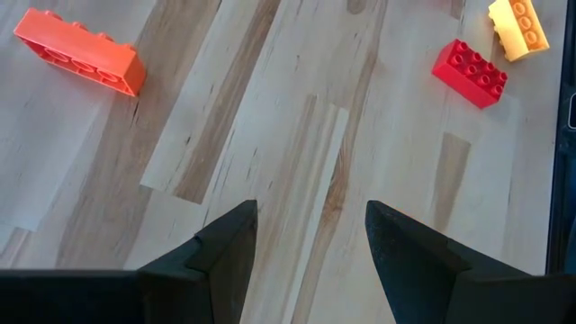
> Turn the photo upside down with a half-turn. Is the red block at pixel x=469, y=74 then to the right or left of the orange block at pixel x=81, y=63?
Left
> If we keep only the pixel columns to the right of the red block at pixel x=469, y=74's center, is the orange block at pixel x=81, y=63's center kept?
No
